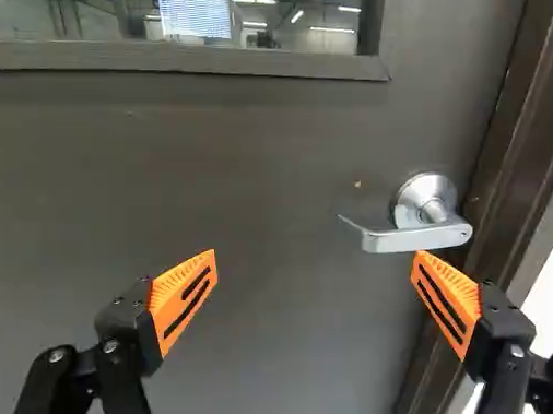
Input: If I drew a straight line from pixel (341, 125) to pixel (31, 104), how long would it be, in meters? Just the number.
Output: 0.273
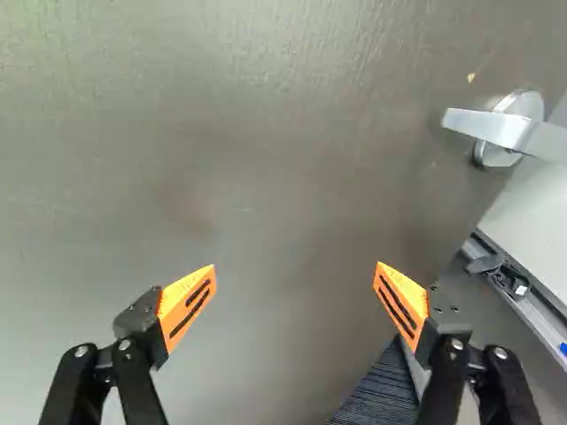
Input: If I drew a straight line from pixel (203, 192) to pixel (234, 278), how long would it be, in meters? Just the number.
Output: 0.107
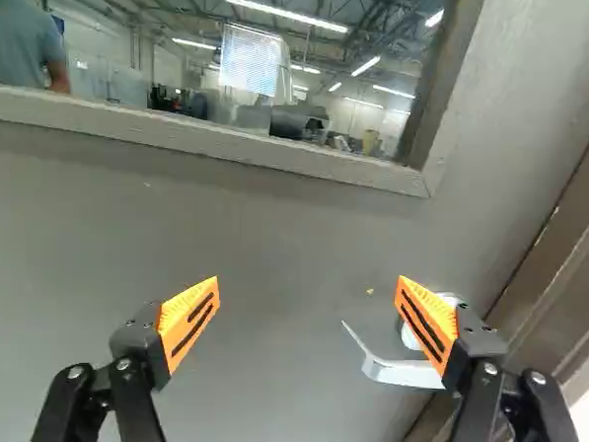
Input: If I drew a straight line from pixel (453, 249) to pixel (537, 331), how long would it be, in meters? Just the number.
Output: 0.111
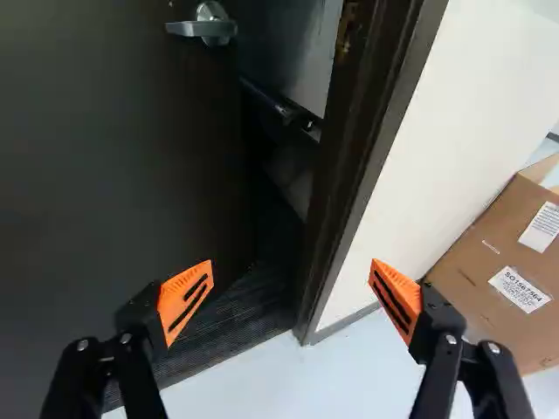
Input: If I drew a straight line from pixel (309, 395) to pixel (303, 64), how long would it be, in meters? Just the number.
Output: 1.392
